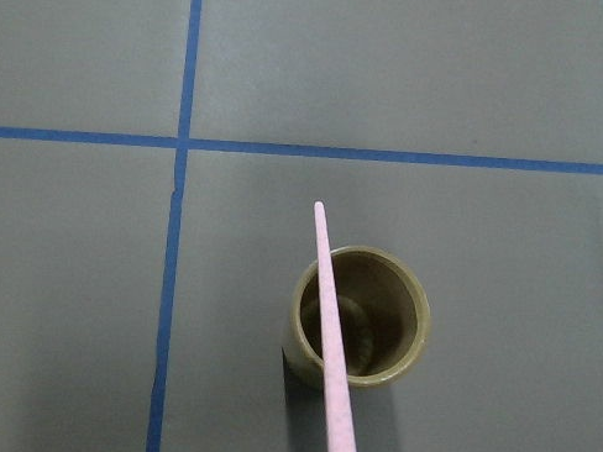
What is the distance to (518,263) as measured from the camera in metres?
0.50

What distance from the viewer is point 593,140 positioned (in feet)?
1.77

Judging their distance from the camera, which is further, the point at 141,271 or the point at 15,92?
the point at 15,92

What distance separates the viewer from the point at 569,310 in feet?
1.60

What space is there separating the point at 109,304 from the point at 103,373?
0.05 meters

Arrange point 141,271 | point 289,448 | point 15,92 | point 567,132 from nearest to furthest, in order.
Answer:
point 289,448 → point 141,271 → point 15,92 → point 567,132

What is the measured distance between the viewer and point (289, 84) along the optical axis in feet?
1.73

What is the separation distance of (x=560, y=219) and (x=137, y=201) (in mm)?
370

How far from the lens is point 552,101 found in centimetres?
54.7

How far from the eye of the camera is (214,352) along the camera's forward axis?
45.1 cm

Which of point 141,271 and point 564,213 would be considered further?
point 564,213

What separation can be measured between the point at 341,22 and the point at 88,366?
1.252 feet

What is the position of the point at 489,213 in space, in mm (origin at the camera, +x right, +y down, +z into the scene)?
(166, -11, 507)

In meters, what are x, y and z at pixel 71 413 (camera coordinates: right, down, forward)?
(-0.175, 0.142, 0.427)

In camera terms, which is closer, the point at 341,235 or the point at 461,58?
the point at 341,235

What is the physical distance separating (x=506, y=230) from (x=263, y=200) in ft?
0.70

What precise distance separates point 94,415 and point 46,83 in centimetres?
28.9

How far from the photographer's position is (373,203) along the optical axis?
500 millimetres

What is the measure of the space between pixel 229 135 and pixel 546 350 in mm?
326

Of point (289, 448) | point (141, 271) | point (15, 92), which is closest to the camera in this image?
point (289, 448)

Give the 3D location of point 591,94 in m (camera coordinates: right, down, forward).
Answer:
(0.277, -0.126, 0.553)

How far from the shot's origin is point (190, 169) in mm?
493

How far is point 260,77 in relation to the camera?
52.5cm
